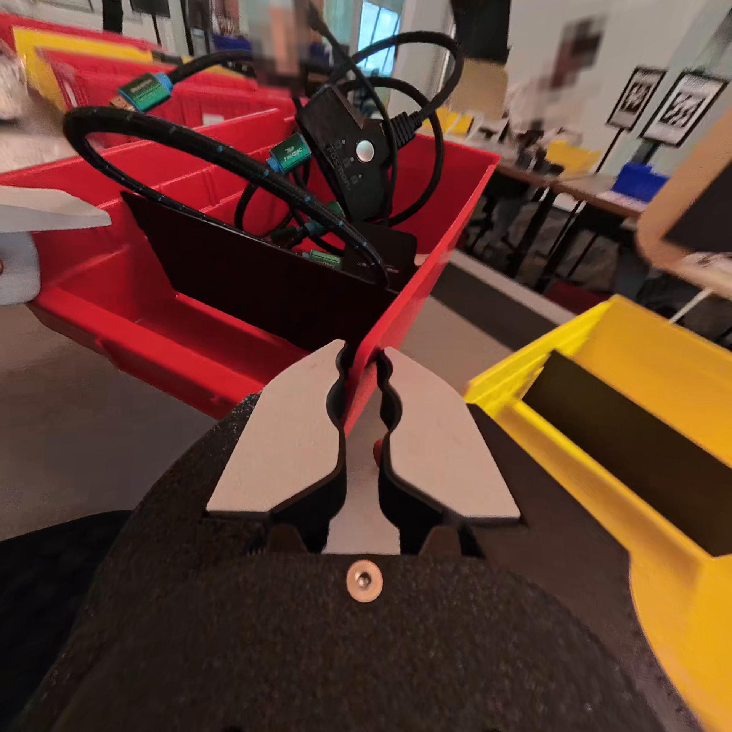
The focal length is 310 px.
Q1. Does point (697, 50) appear closer to the camera than point (574, 428) in this picture?
(1) Yes (2) No
A1. (2) No

Q2. Does the camera see point (79, 696) at a greater distance than point (704, 80)?
(1) No (2) Yes
A2. (1) No

Q3. 6 metres — is point (645, 49) closer than that to the camera?
(1) Yes (2) No
A3. (1) Yes

Q4. What's the range from the camera to point (85, 459)?
(1) 0.15 metres (2) 0.10 metres (3) 0.23 metres
A4. (3) 0.23 metres

Q5. Find the distance between point (166, 42) and the camera.
(1) 3.12 metres (2) 6.60 metres
A5. (1) 3.12 metres

